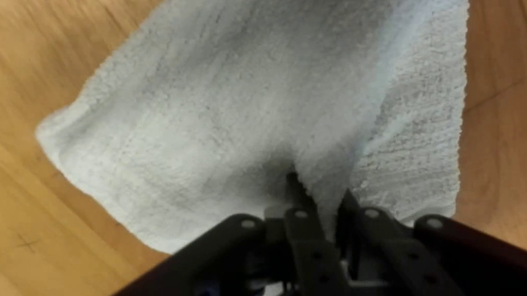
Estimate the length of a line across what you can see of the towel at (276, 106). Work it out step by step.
Physical size ≈ 16.4 cm
Opposite edges: (65, 106), (463, 106)
Size in pixels = 463 - 65 = 398 px
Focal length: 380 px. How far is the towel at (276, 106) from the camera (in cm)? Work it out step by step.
Depth = focal length × physical size / size in pixels = 380 × 16.4 / 398 = 15.7 cm
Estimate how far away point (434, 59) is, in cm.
14.3
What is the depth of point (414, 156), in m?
0.155
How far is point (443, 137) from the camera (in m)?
0.153
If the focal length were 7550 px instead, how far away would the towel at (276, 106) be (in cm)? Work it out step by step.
Depth = focal length × physical size / size in pixels = 7550 × 16.4 / 398 = 311.1 cm
